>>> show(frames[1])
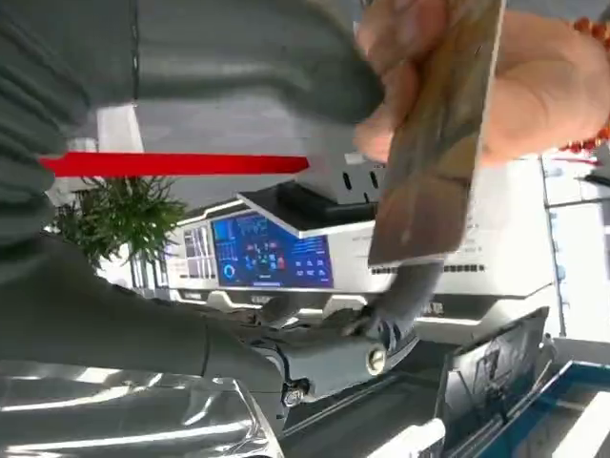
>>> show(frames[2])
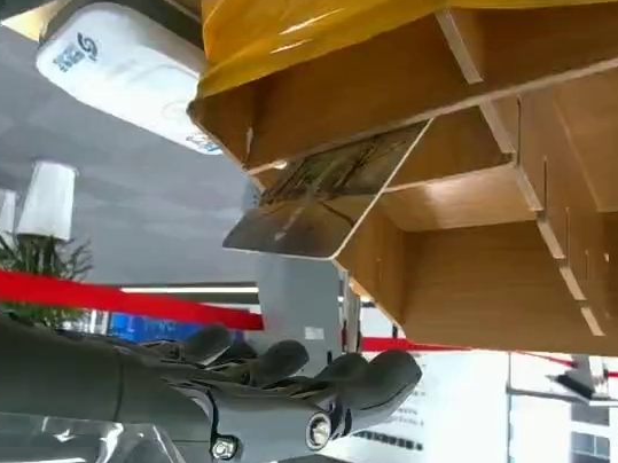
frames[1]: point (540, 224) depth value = 15.1 ft.
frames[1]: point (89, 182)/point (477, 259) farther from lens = Point (477, 259).
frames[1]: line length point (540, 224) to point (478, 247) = 2.5 ft.
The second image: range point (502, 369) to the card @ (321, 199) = 18.0 ft.
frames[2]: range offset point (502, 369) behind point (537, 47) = 16.2 ft.
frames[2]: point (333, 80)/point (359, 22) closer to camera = Point (359, 22).
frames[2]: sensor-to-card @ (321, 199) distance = 0.5 ft.
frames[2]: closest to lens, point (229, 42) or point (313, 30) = Point (313, 30).
